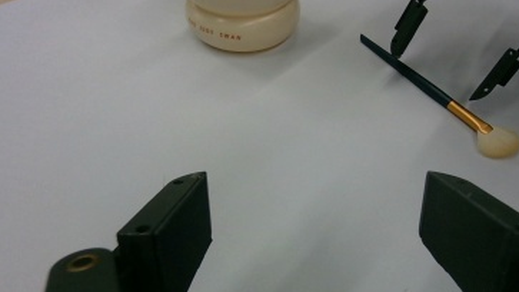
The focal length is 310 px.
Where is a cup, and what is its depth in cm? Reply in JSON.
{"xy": [243, 25], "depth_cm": 24.9}
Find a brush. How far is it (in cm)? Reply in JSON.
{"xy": [431, 95], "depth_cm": 24.9}
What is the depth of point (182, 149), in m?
0.210
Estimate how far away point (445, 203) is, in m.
0.088
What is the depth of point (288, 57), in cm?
27.6
